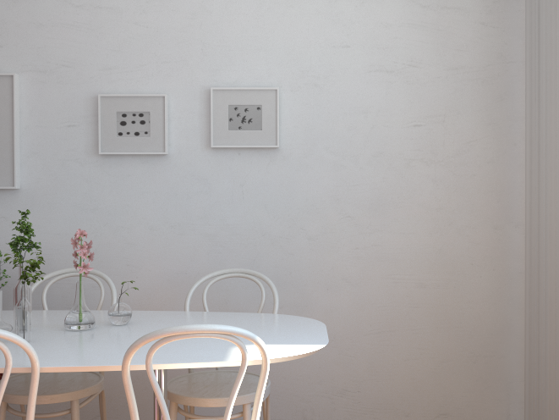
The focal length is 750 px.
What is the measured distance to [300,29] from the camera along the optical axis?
3446 mm

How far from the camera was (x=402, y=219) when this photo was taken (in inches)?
137

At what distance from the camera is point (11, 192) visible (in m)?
3.51

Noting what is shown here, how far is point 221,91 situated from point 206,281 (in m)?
0.88

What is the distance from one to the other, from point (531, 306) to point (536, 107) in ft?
2.78

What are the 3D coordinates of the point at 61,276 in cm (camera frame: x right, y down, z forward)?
(-92, 28, 321)

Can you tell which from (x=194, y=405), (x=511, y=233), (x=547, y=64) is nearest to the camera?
(x=194, y=405)

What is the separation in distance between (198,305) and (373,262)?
0.84 metres

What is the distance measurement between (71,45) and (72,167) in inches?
22.1

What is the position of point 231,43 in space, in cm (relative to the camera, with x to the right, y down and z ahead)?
(-22, -77, 346)

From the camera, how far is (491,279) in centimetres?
347

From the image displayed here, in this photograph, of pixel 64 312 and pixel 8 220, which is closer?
pixel 64 312

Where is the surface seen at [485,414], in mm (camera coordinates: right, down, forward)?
(966, 955, 3491)

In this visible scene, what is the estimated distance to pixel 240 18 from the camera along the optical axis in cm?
345

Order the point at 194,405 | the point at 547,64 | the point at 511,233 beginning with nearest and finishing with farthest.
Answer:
the point at 194,405 → the point at 547,64 → the point at 511,233

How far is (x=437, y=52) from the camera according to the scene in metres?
3.43

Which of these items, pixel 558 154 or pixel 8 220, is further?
pixel 8 220

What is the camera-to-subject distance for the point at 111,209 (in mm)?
3501

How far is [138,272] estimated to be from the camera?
3508mm

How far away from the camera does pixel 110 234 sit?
11.5ft

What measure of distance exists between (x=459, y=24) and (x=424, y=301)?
129 cm

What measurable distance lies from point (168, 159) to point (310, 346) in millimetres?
1460
